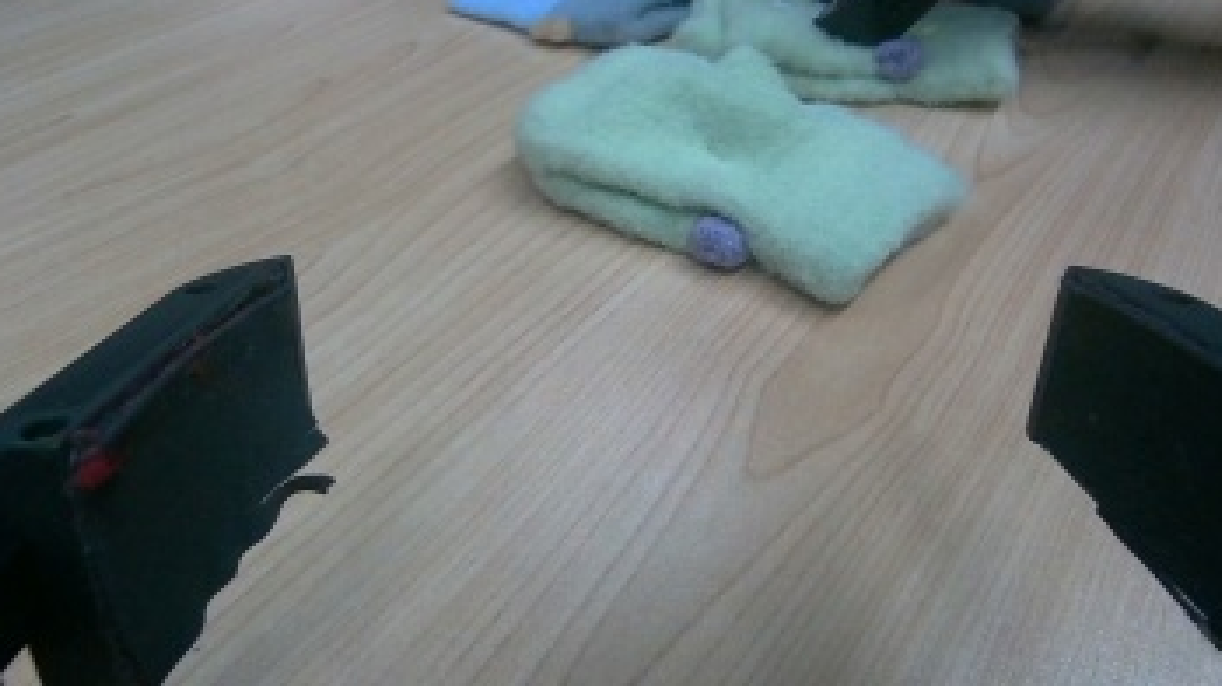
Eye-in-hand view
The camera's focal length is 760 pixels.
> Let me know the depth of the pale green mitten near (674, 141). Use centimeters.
It's 20.7 cm away.
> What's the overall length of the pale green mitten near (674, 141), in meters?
0.109 m end to end.
